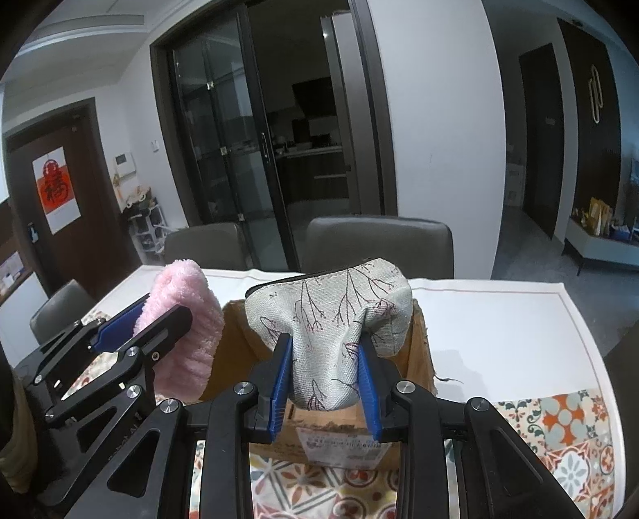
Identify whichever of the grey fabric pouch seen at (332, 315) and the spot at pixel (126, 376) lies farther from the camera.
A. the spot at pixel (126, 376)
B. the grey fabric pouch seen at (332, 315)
B.
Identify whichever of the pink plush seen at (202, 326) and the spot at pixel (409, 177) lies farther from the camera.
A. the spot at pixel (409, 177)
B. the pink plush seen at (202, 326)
A.
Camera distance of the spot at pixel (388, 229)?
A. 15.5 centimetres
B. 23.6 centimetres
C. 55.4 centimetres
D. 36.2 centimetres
C.
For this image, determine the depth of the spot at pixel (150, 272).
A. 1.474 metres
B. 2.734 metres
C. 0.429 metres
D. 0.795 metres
D.
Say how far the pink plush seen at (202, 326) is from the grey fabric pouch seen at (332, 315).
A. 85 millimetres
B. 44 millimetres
A.
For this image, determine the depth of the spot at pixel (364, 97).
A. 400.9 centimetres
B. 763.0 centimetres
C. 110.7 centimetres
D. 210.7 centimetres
C.
